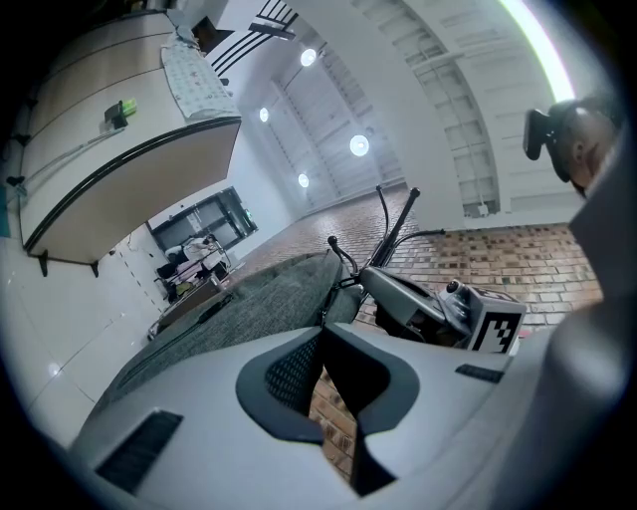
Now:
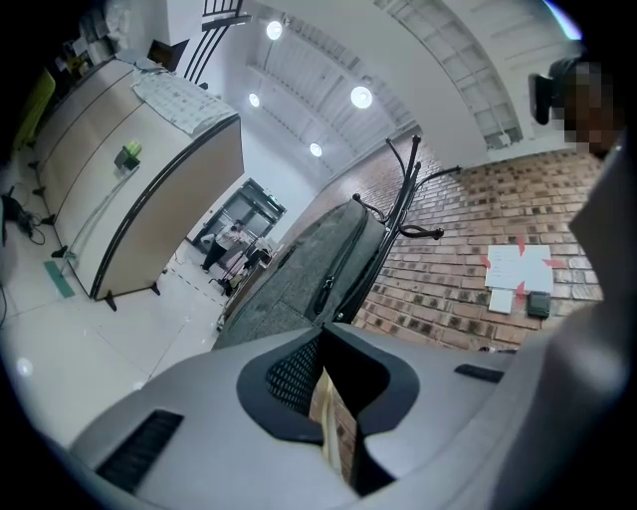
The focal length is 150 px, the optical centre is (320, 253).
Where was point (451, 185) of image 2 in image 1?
[423, 245]
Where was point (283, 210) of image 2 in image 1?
[254, 228]
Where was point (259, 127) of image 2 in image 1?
[259, 141]
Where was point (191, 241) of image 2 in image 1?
[151, 229]
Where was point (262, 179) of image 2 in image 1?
[242, 192]
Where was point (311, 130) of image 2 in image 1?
[304, 161]
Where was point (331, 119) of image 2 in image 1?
[326, 157]
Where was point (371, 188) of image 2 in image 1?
[345, 231]
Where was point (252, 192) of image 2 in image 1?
[229, 201]
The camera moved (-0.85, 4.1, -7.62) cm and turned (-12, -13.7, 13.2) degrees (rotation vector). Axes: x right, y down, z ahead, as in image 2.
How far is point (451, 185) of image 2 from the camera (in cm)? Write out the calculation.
Same point in image 1: (423, 245)
Lens distortion: too large to triangulate
Depth ≈ 85.5 cm
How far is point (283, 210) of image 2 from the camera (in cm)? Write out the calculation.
Same point in image 1: (254, 228)
Lens distortion: small
With the camera's turn undone = (254, 228) rotated by (12, 13.7, -13.2) degrees = (284, 209)
Parallax in x = 284 - 283 = 1 px, too small to triangulate
Depth ≈ 496.9 cm
